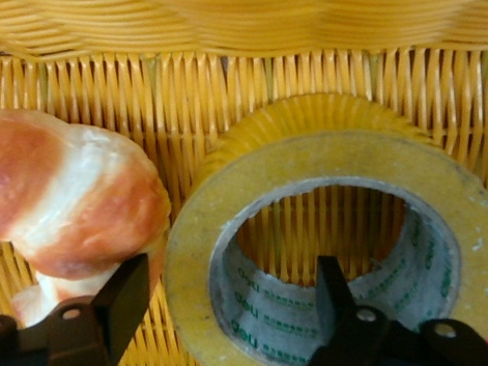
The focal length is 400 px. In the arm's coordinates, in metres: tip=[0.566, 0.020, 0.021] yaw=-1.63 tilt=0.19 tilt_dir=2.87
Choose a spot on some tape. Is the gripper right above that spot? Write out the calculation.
Tape: pixel (247, 324)
Going straight down, the gripper lands at: (230, 288)
Offset right in the picture ≈ 0.007 m
Offset up in the picture ≈ -0.005 m
Picture right, in the arm's axes = (cos(yaw), sin(yaw)) = (cos(-1.63), sin(-1.63)) = (-0.059, -0.998)
Picture up, in the arm's axes = (-sin(yaw), cos(yaw)) = (0.998, -0.059)
Move = offset right · picture right + offset up · picture up = 0.007 · (-0.059, -0.998) + (-0.005) · (0.998, -0.059) = (-0.005, -0.007) m
Target = tip + move = (0.566, 0.020) + (-0.005, -0.007) = (0.561, 0.013) m
Length of the move = √((-0.005)² + (-0.007)²) = 0.009 m
Lined up (within 0.02 m)? 0.009 < 0.02, so yes
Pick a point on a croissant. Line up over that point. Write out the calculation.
Croissant: pixel (74, 194)
Going straight down, the gripper lands at: (230, 288)
Offset right in the picture ≈ -0.047 m
Offset up in the picture ≈ 0.052 m
Picture right, in the arm's axes = (cos(yaw), sin(yaw)) = (cos(-1.63), sin(-1.63)) = (-0.059, -0.998)
Picture up, in the arm's axes = (-sin(yaw), cos(yaw)) = (0.998, -0.059)
Move = offset right · picture right + offset up · picture up = -0.047 · (-0.059, -0.998) + 0.052 · (0.998, -0.059) = (0.055, 0.044) m
Target = tip + move = (0.566, 0.020) + (0.055, 0.044) = (0.621, 0.064) m
Length of the move = √(0.055² + 0.044²) = 0.070 m
Lined up before moving (within 0.02 m)? 0.070 ≥ 0.02, so no
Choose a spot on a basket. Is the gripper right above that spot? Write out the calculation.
Basket: pixel (118, 22)
Going straight down, the gripper lands at: (230, 288)
Offset right in the picture ≈ -0.032 m
Offset up in the picture ≈ 0.105 m
Picture right, in the arm's axes = (cos(yaw), sin(yaw)) = (cos(-1.63), sin(-1.63)) = (-0.059, -0.998)
Picture up, in the arm's axes = (-sin(yaw), cos(yaw)) = (0.998, -0.059)
Move = offset right · picture right + offset up · picture up = -0.032 · (-0.059, -0.998) + 0.105 · (0.998, -0.059) = (0.107, 0.026) m
Target = tip + move = (0.566, 0.020) + (0.107, 0.026) = (0.673, 0.046) m
Length of the move = √(0.107² + 0.026²) = 0.110 m
Lined up (within 0.02 m)? 0.110 ≥ 0.02, so no
